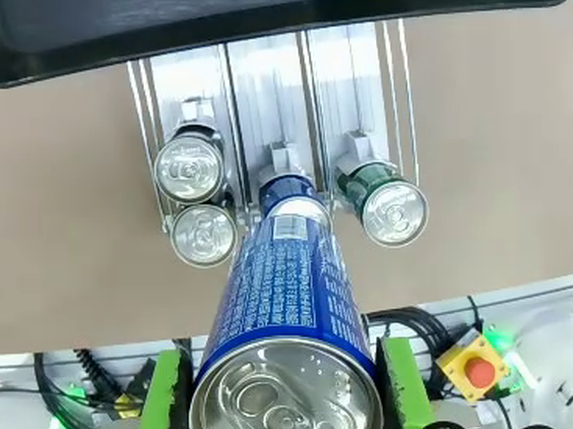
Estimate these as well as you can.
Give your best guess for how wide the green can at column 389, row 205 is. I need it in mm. I'd say 46 millimetres.
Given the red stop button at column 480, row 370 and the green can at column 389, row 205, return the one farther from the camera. The red stop button is the farther one.
